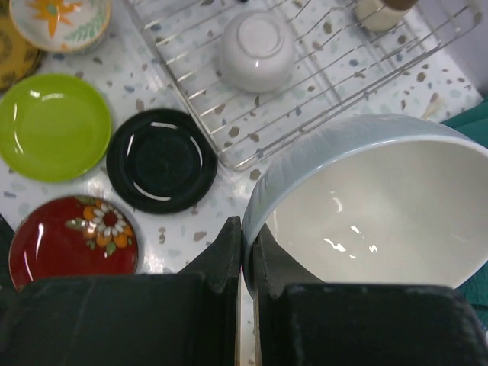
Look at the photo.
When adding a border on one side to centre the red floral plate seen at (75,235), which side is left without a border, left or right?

right

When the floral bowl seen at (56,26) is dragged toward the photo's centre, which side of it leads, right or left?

right

